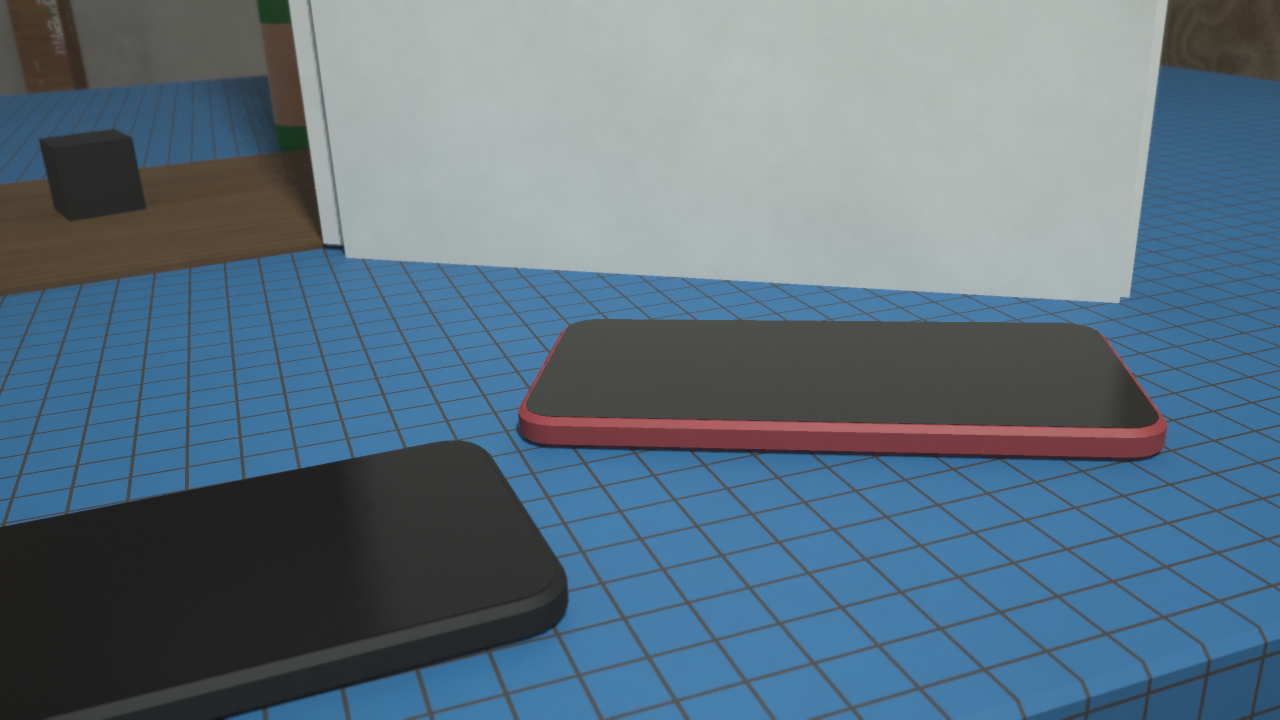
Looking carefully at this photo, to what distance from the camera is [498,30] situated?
1.290 ft

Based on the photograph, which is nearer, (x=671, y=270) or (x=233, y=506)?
(x=233, y=506)

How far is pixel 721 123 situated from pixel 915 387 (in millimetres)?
137

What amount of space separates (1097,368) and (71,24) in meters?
2.258

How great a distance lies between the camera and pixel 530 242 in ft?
1.375

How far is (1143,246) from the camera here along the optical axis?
0.421m

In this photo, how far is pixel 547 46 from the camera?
39.0cm

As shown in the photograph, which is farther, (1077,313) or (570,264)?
(570,264)

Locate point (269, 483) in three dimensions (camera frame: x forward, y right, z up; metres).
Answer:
(0.248, -0.082, -0.027)

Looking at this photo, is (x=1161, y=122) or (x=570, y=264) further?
(x=1161, y=122)

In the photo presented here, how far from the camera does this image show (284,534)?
22.6cm

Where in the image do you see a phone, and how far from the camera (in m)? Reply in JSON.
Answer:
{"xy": [842, 389], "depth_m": 0.285}

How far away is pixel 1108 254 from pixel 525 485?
0.211 m

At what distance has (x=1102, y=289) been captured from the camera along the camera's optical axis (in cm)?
36.3

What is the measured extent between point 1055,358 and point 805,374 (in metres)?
0.067

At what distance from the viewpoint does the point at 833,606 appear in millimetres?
210

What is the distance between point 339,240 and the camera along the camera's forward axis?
45.4 cm

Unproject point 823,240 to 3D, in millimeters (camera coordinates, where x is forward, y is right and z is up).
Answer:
(385, 63, 41)
